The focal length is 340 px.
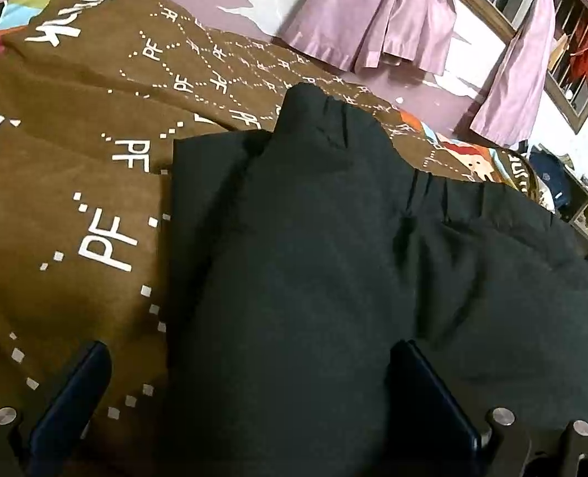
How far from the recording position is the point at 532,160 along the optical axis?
120.4cm

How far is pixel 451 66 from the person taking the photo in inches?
36.81

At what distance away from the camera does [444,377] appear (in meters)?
0.086

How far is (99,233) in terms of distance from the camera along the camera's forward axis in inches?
5.54

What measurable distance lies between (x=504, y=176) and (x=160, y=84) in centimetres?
110.3

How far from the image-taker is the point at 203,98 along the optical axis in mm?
379

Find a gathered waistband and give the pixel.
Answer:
(441,194)

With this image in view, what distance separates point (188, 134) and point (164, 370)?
16.4 cm

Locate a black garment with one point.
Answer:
(358, 260)

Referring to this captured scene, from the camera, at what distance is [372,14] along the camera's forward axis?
687 millimetres

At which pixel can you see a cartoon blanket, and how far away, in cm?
(27, 205), 13.9 cm

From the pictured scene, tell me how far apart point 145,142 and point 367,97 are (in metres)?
0.627

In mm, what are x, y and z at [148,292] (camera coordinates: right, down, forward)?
(-63, 24, 135)

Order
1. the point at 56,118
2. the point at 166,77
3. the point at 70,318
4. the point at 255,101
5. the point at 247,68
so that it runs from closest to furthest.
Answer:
the point at 70,318 < the point at 56,118 < the point at 166,77 < the point at 255,101 < the point at 247,68

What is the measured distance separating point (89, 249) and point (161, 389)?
0.233ft

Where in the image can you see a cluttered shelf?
[580,200]

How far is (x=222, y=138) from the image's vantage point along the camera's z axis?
0.573 ft

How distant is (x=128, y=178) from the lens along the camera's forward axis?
0.173 m

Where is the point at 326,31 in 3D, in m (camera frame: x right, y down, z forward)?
(0.096, -0.520, 0.735)

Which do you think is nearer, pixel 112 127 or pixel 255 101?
pixel 112 127
